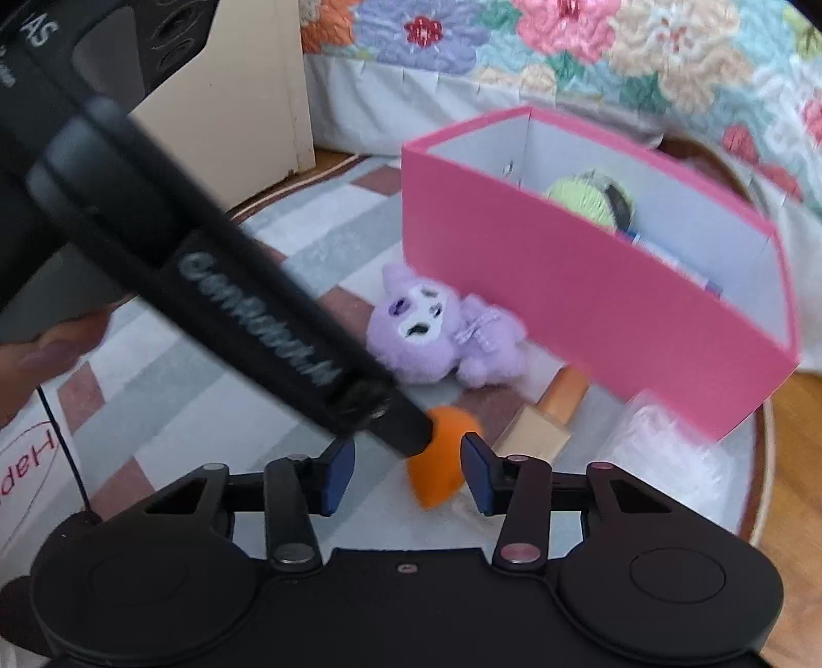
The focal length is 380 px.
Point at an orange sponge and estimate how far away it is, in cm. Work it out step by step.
Pixel: (435, 471)
Edges: (421, 504), (462, 410)
Apparent size = sqrt((462 - 421)^2 + (504 - 410)^2) = 103 px
Physical size ≈ 5.3 cm
Depth = focal length * physical size / apparent size = 380 * 5.3 / 103 = 19.6 cm
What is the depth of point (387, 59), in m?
0.379
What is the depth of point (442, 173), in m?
0.226
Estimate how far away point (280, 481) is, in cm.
8.3
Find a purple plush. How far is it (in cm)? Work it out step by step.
Pixel: (492, 358)
Edges: (490, 306), (490, 384)
Apparent size = 384 - 306 = 78 px
Physical size ≈ 5.1 cm
Depth = focal length * physical size / apparent size = 380 * 5.1 / 78 = 24.8 cm
